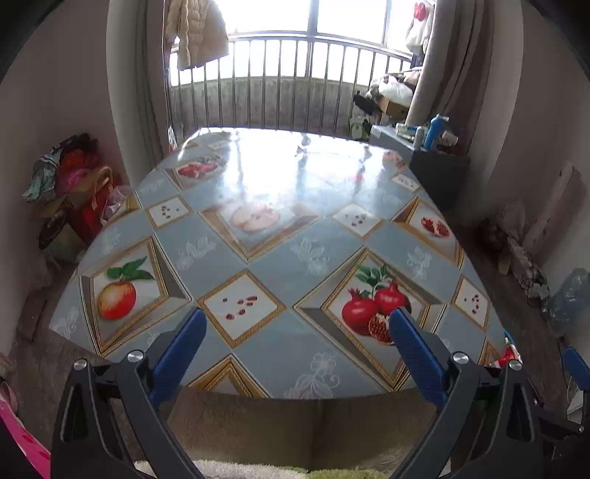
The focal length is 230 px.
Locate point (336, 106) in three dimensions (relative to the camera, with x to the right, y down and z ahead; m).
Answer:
(0.428, -1.475, 1.999)

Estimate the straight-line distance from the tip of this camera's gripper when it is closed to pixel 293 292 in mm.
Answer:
97

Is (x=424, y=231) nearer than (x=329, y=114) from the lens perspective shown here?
Yes

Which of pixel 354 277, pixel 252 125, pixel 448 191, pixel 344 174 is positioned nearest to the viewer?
pixel 354 277

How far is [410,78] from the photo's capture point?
1.145m

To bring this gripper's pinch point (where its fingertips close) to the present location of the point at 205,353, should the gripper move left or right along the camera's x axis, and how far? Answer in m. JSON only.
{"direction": "left", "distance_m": 0.079}

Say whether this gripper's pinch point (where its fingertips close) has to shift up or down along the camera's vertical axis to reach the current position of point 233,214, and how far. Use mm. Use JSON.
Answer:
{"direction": "up", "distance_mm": 82}

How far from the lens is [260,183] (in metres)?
0.369

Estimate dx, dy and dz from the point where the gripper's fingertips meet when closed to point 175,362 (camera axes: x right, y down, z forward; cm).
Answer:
(-4.8, 1.0, -5.7)

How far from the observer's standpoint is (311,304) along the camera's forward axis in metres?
0.217

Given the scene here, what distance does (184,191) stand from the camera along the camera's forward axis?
340 millimetres

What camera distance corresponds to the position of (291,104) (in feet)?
6.597

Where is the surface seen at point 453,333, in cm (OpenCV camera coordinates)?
(17.2, 9.2, 19.0)

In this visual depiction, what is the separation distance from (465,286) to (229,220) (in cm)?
33.3

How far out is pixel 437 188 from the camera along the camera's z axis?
41.82 inches

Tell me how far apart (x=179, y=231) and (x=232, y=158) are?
23.1 centimetres

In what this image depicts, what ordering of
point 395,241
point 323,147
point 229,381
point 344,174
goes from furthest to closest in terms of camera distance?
point 323,147, point 344,174, point 395,241, point 229,381

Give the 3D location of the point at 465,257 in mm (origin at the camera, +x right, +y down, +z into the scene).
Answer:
(260, 13, 277)

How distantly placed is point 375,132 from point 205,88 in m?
1.923

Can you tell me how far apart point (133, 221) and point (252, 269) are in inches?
8.54

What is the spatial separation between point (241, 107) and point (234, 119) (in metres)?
0.156

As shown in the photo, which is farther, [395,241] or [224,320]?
[395,241]

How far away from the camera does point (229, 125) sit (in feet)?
7.120

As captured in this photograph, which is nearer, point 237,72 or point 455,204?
point 455,204

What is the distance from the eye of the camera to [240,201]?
0.330m

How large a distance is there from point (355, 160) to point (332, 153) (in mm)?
55

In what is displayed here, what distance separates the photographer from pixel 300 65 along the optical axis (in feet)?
5.571
